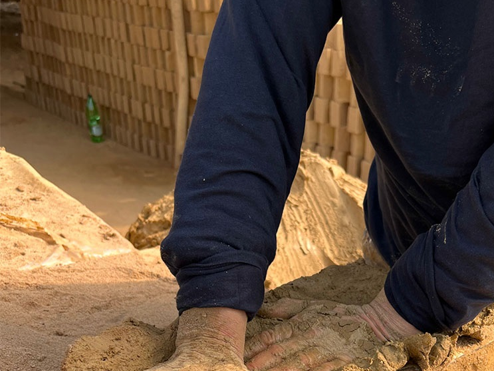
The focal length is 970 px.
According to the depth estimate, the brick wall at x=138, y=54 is 4.68 metres from the camera.
